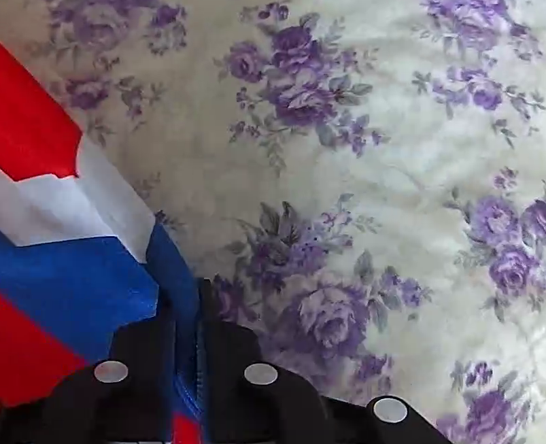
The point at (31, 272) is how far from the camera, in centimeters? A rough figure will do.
approximately 12cm
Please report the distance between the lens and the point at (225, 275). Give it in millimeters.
approximately 137mm
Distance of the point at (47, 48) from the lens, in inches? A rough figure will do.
approximately 6in
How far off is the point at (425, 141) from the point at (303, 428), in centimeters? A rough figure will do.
approximately 11cm
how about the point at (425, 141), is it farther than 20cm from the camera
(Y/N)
N
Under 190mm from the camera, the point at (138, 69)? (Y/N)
Y
